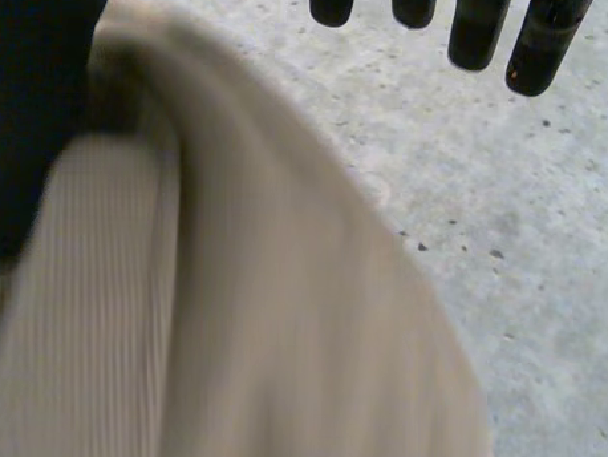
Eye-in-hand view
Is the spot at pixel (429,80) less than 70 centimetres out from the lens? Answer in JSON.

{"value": true}

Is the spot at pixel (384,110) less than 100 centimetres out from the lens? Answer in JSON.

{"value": true}

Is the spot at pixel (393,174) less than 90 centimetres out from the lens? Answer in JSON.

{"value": true}

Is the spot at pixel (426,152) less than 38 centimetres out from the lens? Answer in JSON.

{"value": false}

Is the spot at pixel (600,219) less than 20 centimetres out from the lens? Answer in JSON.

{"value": false}

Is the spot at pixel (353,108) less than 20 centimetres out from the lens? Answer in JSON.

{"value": false}

